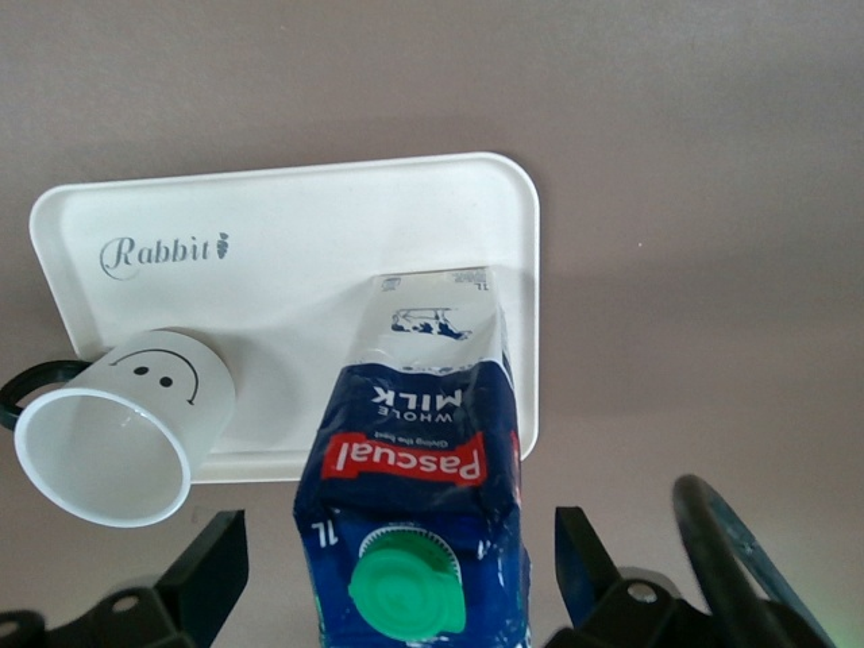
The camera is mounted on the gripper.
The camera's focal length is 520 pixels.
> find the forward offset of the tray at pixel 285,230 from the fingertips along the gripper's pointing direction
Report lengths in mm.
166
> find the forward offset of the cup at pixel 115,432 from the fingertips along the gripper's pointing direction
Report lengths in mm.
154
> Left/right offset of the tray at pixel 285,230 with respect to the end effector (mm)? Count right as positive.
-78
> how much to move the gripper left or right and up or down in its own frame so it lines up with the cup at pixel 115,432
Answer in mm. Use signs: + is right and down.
(-184, 24)
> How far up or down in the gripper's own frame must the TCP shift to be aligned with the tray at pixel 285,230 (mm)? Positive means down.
-99
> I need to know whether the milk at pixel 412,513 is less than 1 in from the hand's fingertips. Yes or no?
Yes
